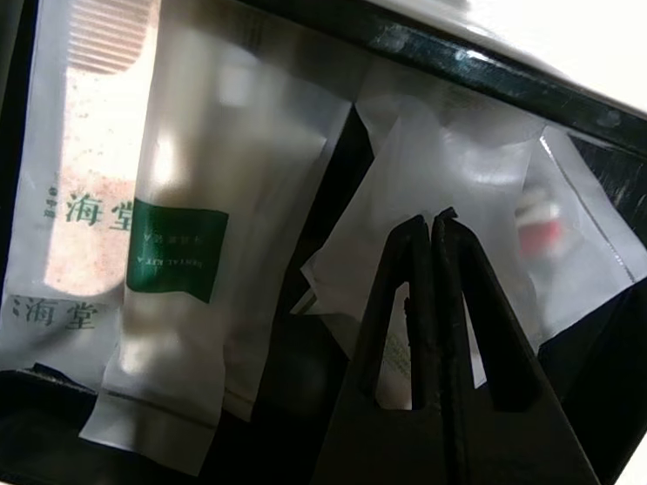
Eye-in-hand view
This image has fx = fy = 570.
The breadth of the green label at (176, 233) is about 1.0 in.
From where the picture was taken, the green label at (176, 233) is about 6.3 in away.
